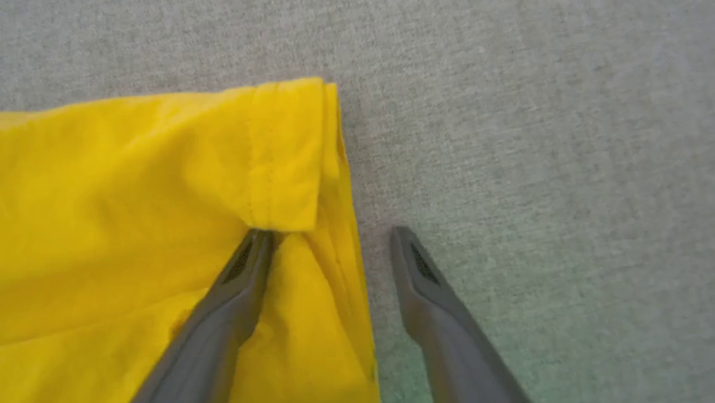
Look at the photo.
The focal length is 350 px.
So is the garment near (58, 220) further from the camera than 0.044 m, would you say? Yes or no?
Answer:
yes
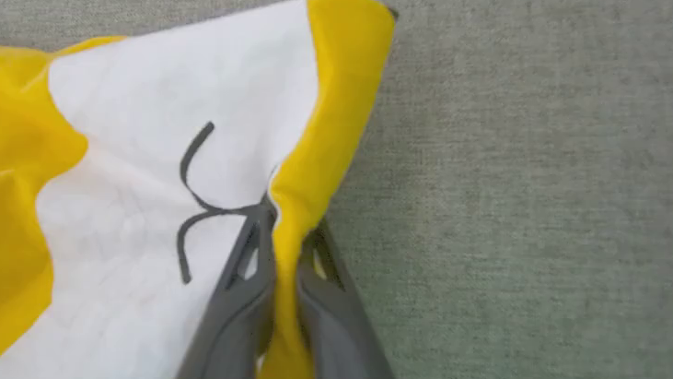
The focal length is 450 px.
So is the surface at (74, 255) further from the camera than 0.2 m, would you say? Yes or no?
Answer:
no
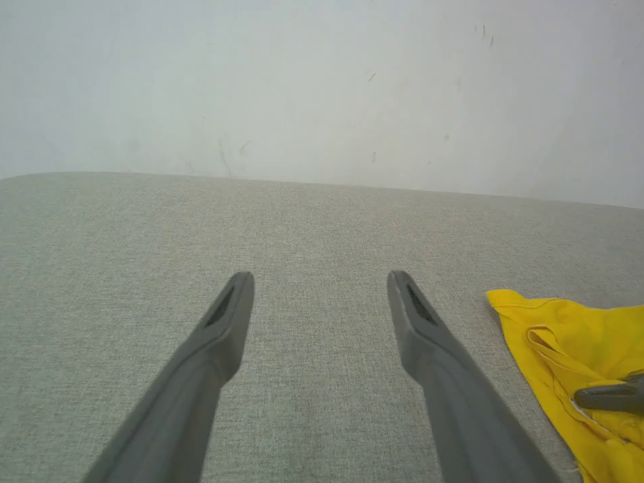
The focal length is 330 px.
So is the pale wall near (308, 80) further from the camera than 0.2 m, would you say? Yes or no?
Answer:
yes
